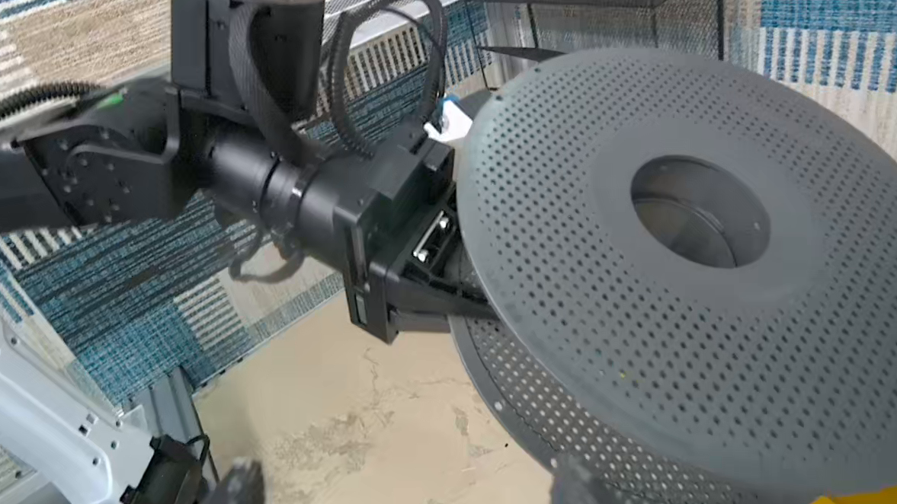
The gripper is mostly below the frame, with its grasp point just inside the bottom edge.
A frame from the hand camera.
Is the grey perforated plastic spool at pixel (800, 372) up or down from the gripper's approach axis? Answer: down
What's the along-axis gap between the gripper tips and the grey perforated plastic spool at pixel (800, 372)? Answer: about 0.064 metres
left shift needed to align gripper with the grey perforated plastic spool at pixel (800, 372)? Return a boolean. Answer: false
